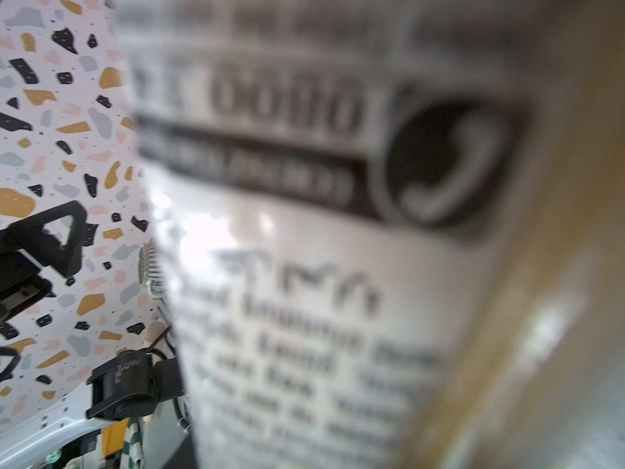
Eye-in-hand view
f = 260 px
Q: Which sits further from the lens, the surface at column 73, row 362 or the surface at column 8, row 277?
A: the surface at column 73, row 362
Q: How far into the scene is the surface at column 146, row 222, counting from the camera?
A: approximately 67.3 cm
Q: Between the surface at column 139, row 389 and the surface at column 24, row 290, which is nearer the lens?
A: the surface at column 24, row 290
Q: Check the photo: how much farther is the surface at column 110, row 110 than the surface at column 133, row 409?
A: approximately 19.9 cm
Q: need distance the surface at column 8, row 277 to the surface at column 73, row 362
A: approximately 56.3 cm
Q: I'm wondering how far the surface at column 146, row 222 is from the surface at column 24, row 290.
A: approximately 47.2 cm
